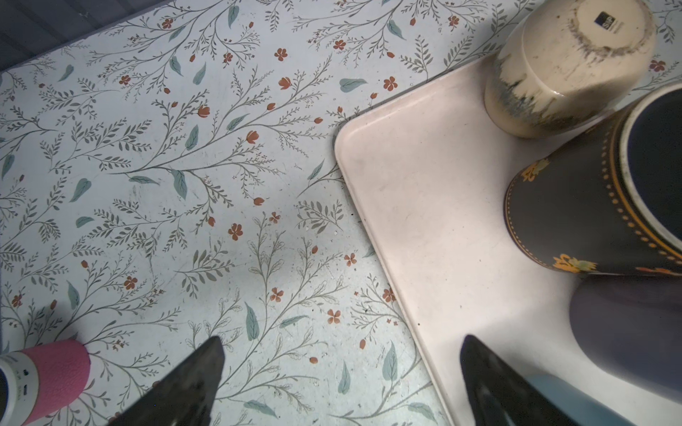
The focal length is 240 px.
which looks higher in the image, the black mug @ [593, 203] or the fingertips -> The black mug @ [593, 203] is higher in the image.
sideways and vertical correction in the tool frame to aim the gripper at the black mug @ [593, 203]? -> The sideways and vertical offset from the gripper's axis to the black mug @ [593, 203] is 147 millimeters right and 30 millimeters up.
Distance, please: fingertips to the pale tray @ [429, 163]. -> 210 millimeters, roughly.
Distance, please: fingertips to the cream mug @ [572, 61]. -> 239 millimeters, roughly.
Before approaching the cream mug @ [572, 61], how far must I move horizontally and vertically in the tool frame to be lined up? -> The gripper should go 167 millimeters right and 102 millimeters up.
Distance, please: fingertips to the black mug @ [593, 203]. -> 163 millimeters, roughly.
